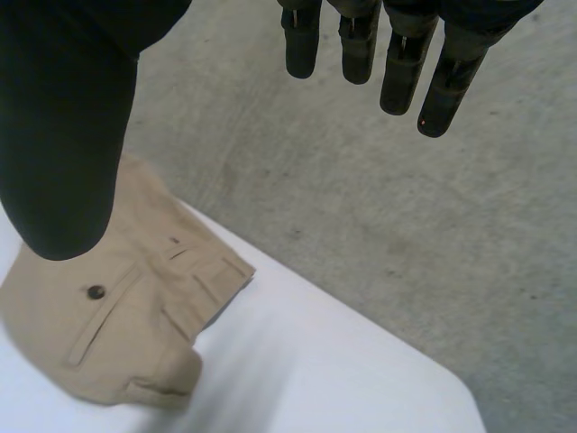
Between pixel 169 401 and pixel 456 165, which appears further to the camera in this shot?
pixel 456 165

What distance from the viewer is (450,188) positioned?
0.644 metres

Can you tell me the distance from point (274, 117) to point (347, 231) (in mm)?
267

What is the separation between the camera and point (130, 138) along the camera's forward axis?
2.605 feet

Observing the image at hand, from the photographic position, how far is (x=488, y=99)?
0.603m

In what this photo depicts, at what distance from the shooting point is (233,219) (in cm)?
76.4

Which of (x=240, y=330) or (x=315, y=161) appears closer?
(x=240, y=330)

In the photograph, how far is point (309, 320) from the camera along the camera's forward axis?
2.008 ft

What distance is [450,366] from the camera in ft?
2.313

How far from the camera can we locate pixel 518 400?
0.683 m

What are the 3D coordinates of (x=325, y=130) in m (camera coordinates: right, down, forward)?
(0.078, -0.159, 0.681)

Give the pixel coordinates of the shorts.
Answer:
(117, 306)

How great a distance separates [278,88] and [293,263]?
0.354 metres

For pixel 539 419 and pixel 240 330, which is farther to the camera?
pixel 539 419

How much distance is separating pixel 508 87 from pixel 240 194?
524 mm

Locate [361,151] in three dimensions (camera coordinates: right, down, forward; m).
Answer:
(0.145, -0.118, 0.671)

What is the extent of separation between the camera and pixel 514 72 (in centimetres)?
58.6

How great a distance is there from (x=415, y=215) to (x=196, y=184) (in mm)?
455
